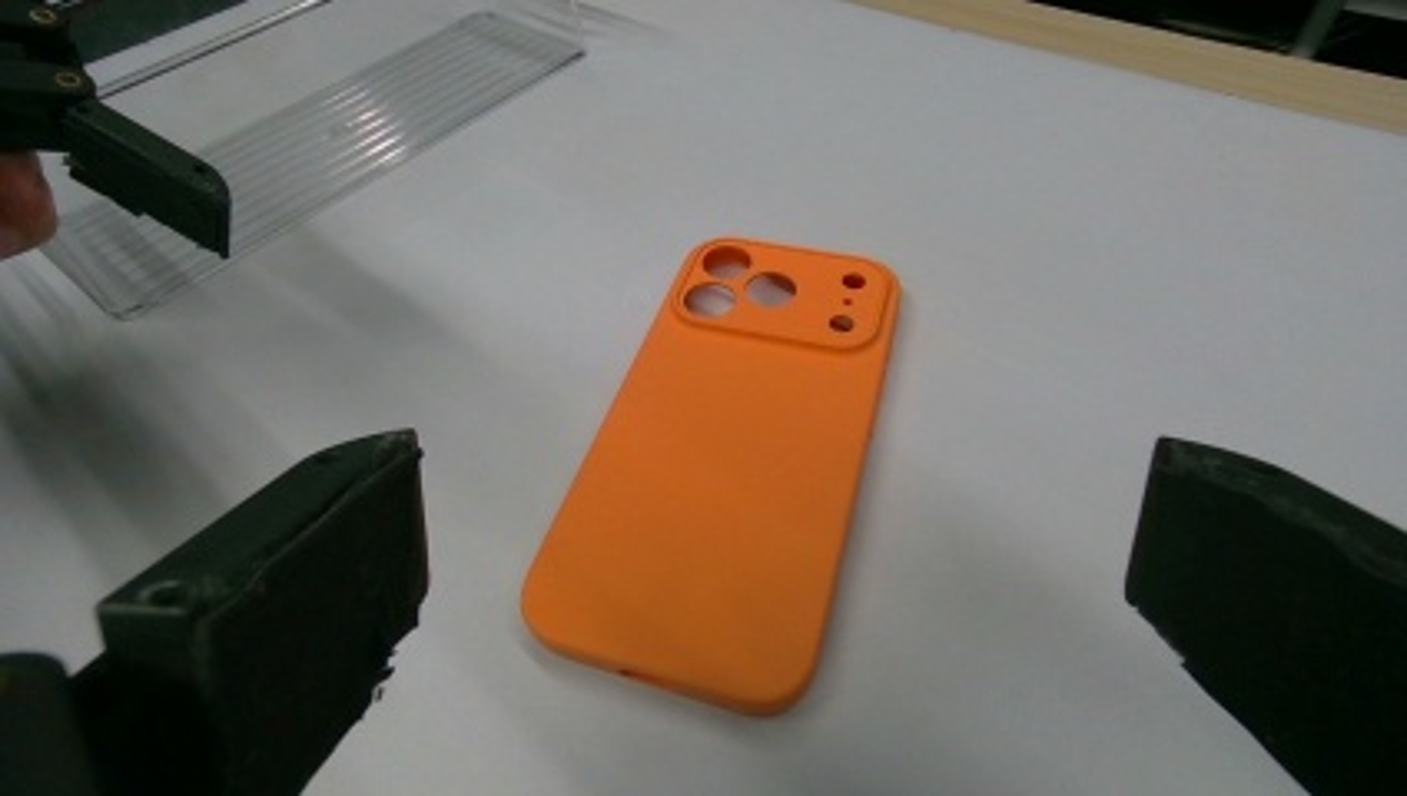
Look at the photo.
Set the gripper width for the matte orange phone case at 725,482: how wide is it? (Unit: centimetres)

7.4 centimetres

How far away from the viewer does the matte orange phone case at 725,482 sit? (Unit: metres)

0.194 metres

